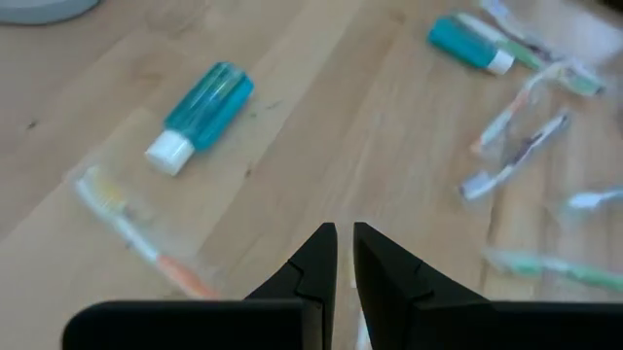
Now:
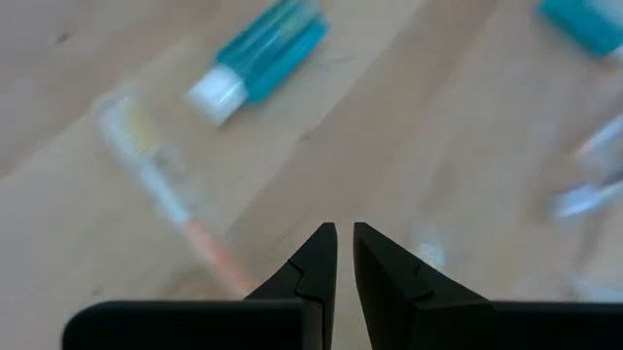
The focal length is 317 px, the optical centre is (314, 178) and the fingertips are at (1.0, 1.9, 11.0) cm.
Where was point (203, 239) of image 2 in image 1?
[173, 268]
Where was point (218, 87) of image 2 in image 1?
[169, 146]
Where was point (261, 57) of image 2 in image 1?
[202, 116]
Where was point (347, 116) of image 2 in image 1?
[282, 149]
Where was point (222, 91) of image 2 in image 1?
[173, 149]
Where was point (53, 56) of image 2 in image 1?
[25, 141]
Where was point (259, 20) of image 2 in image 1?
[197, 87]
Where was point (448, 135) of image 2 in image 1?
[368, 149]
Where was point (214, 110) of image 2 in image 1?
[168, 164]
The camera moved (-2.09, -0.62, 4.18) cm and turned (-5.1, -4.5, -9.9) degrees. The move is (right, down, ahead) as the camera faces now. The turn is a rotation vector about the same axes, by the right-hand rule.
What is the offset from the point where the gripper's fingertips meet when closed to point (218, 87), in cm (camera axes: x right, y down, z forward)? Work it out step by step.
Match in image 1: (169, 146)
Lens distortion: small, but the shift is too small to rely on once the turn is undone
Depth by eye ≈ 15.8 cm
Right of the camera = (x − centre x) × depth ÷ focal length = (218 − 314) × 15.8 ÷ 317 = -4.8 cm
Down from the camera = (y − centre y) × depth ÷ focal length = (87 − 178) × 15.8 ÷ 317 = -4.5 cm
Offset = (right, down, depth) − fingertips = (-4.8, -4.5, 15.8) − (1.0, 1.9, 11.0) = (-5.8, -6.4, 4.8) cm
Between the fingers? no
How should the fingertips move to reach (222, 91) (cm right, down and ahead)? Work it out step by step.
Match in image 1: (173, 149)
Lens distortion: small, but the shift is too small to rely on once the turn is undone
Depth by eye ≈ 15.9 cm
Right of the camera = (x − centre x) × depth ÷ focal length = (222 − 314) × 15.9 ÷ 317 = -4.6 cm
Down from the camera = (y − centre y) × depth ÷ focal length = (91 − 178) × 15.9 ÷ 317 = -4.4 cm
Offset = (right, down, depth) − fingertips = (-4.6, -4.4, 15.9) − (1.0, 1.9, 11.0) = (-5.6, -6.3, 4.9) cm
Between the fingers? no
